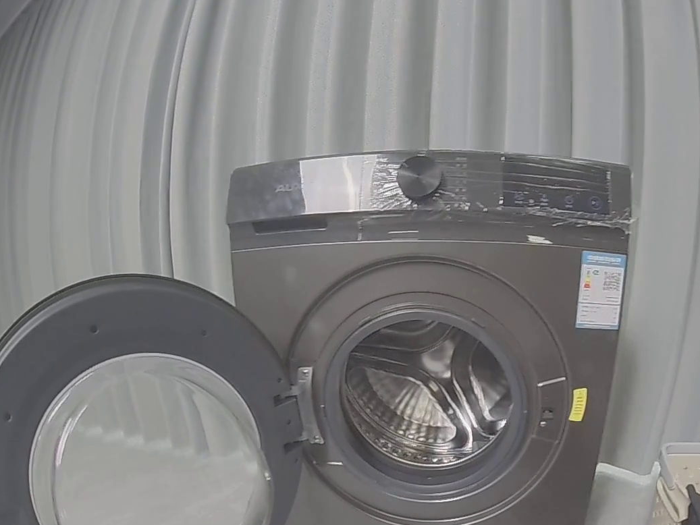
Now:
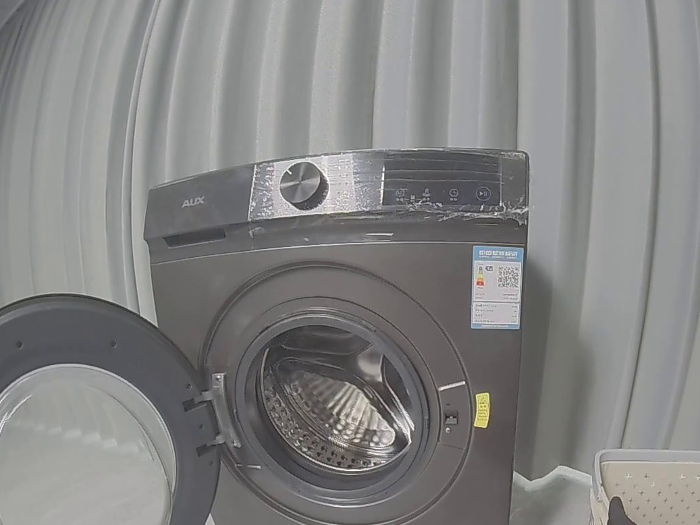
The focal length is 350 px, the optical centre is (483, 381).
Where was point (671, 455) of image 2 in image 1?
out of view
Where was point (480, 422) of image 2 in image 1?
[575, 416]
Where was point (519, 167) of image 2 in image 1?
[624, 179]
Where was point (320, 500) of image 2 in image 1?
[402, 495]
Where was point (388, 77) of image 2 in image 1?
[446, 79]
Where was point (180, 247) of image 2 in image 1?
[272, 235]
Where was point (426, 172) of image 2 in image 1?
[541, 177]
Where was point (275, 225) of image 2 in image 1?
[386, 218]
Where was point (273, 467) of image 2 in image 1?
[355, 463]
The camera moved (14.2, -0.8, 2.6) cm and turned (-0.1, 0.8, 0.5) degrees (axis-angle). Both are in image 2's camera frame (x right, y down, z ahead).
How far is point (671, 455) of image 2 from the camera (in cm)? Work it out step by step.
Match in image 1: out of view, so can't triangulate
Estimated depth ≈ 66.2 cm
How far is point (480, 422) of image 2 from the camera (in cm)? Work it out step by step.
Match in image 1: (575, 416)
Lens distortion: small
With the camera's turn undone = (575, 416) rotated by (0.1, -0.8, -0.5) degrees = (570, 414)
Shift in x = 570 - 480 = 90 px
Pixels from centre = 570 - 483 = 87 px
Depth = (focal length · move right - pixels from centre · move ahead) / shift = (350 · 14.2 - 87 · 2.6) / 90 = (4970 - 226.2) / 90 = 4743.8 / 90 = 52.7 cm
